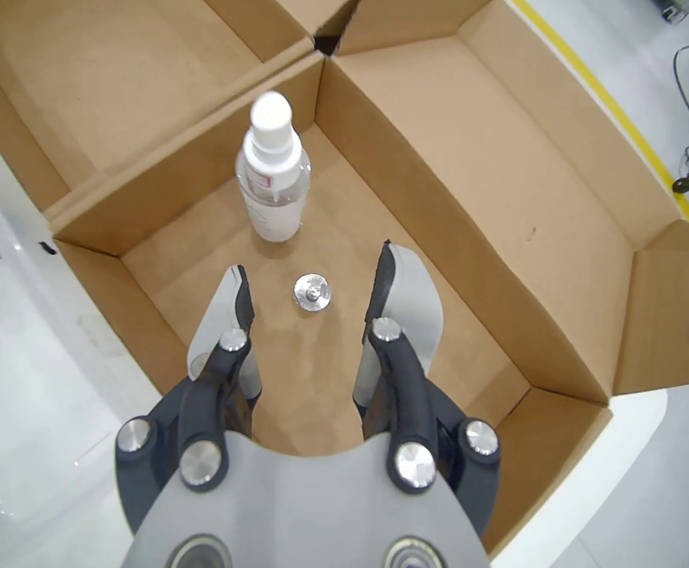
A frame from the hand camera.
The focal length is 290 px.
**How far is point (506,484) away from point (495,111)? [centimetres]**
It's about 31.5 cm.

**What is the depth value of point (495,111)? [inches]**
The camera is 10.6 in from point (495,111).

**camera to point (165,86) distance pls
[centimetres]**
The camera is 22.2 cm from point (165,86).

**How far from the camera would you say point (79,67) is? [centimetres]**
Around 20.8 cm.

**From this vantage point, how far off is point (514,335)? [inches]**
9.4 in, roughly.

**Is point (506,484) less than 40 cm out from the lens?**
Yes.

